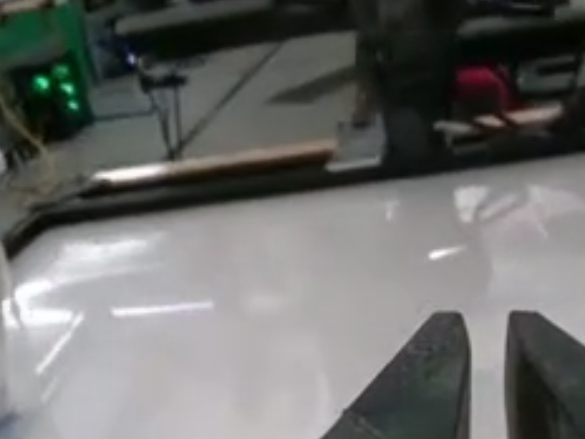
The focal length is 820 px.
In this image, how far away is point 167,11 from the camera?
1.223 m

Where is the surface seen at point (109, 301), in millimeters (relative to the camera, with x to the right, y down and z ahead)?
(-133, 61, 640)

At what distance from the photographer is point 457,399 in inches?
3.08

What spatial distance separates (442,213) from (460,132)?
0.491 ft

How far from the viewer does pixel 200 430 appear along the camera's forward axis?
17.63 inches

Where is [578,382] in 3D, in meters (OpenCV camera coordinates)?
(0.029, 0.017, 0.080)

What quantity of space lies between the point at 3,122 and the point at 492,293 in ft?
16.180

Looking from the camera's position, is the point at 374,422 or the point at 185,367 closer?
the point at 374,422

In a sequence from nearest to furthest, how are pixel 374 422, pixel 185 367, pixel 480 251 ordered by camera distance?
pixel 374 422 → pixel 185 367 → pixel 480 251

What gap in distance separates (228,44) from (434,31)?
74.1cm

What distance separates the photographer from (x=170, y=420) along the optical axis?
18.34 inches

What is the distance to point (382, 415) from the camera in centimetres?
7.5

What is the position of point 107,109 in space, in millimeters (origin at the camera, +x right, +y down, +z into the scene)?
(-1186, -720, 5610)

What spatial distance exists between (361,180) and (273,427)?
1.249ft

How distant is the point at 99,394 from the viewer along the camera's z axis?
0.509 meters

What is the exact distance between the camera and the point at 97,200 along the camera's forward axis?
2.812ft

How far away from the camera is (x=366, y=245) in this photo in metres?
0.632

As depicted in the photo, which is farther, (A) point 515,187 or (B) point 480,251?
(A) point 515,187

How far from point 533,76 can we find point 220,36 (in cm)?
44.8

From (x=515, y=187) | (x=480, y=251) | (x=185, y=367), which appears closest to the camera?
(x=185, y=367)

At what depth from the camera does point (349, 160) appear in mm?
785

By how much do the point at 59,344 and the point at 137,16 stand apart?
0.754 meters
